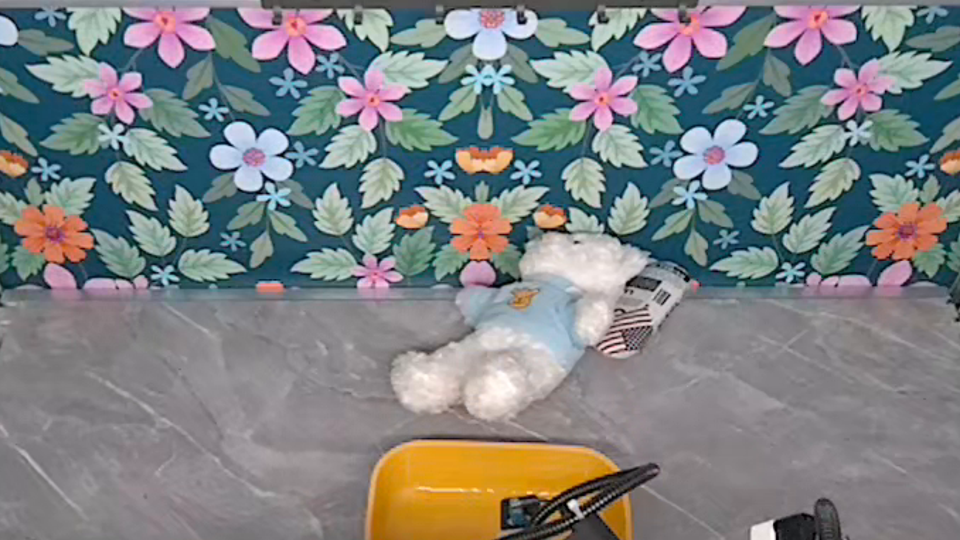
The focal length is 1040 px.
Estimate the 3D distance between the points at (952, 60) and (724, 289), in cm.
34.8
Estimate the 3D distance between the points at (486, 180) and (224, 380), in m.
0.365
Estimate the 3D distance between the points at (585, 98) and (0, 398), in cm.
71.0
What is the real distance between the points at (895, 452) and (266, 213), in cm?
73.2
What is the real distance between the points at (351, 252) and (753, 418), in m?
0.493
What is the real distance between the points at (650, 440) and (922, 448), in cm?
28.9
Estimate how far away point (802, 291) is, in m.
1.265
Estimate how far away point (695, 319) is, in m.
1.208
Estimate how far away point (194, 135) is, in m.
1.101
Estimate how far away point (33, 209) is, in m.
1.166
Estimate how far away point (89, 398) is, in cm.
114.6
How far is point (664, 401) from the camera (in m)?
1.132
